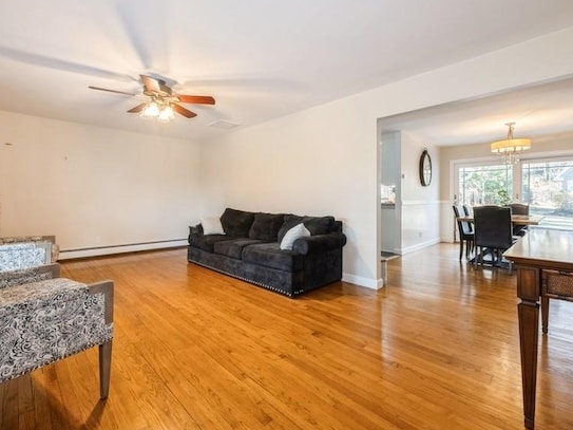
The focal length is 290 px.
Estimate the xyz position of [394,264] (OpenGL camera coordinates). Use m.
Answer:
(1.84, -0.85, -5.06)

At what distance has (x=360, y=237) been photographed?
3.86m

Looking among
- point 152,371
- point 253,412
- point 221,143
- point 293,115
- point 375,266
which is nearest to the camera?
point 253,412

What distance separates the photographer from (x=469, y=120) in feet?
16.6

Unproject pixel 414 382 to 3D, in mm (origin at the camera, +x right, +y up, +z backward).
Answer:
(790, -1047, -1837)

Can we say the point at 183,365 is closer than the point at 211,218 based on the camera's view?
Yes

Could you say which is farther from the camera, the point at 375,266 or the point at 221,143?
the point at 221,143

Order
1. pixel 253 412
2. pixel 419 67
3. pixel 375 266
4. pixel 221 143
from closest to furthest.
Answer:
pixel 253 412 < pixel 419 67 < pixel 375 266 < pixel 221 143

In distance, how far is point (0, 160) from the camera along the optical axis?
437 centimetres

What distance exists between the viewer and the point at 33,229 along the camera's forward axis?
4.67 meters

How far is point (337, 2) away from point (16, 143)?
540 cm

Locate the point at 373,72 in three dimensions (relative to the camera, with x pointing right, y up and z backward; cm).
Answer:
(92, 154, -316)

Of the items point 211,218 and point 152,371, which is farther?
point 211,218

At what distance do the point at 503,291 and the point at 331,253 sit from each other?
2.09 m

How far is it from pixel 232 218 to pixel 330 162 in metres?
2.07

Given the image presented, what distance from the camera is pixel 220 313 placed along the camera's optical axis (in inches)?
113

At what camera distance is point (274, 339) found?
2355mm

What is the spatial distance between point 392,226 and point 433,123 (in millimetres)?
2048

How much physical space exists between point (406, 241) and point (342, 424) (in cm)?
516

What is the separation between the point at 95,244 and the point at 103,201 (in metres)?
0.85

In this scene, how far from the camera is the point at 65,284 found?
1.48 m

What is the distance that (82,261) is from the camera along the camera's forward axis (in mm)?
5028

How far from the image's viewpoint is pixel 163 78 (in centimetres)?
318
